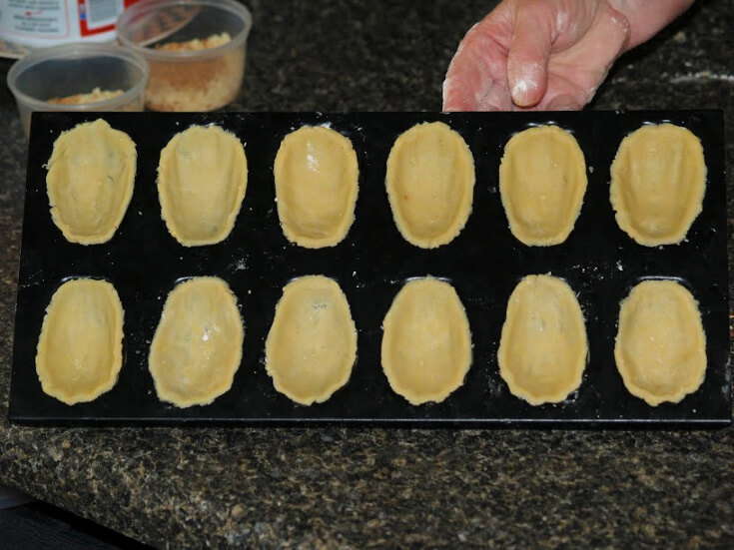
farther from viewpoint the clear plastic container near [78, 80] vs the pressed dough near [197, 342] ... the clear plastic container
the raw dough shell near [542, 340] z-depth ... 96.0 centimeters
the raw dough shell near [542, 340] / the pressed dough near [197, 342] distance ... 19.5 centimeters
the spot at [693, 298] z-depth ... 96.6 centimeters
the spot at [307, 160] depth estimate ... 100.0 centimeters
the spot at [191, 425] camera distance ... 96.1 centimeters
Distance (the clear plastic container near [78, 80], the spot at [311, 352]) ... 38.0 centimeters
